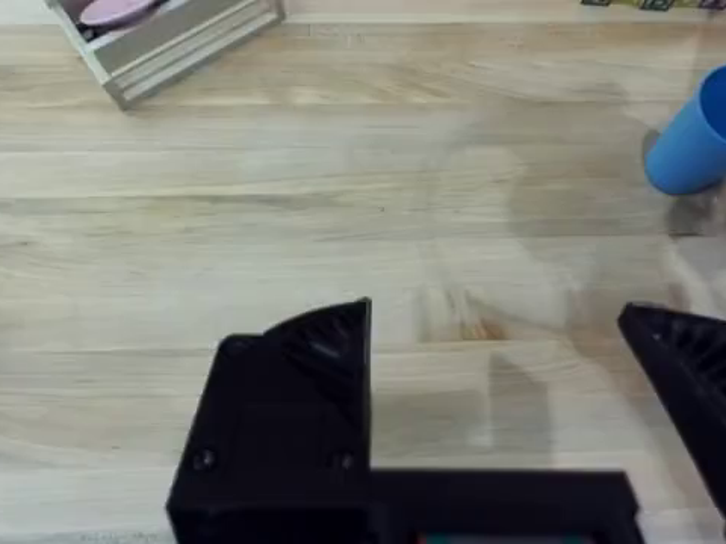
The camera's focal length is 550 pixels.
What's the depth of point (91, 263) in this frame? 48.3 cm
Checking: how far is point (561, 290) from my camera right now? 47.6 cm
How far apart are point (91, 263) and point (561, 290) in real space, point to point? 40.9 cm
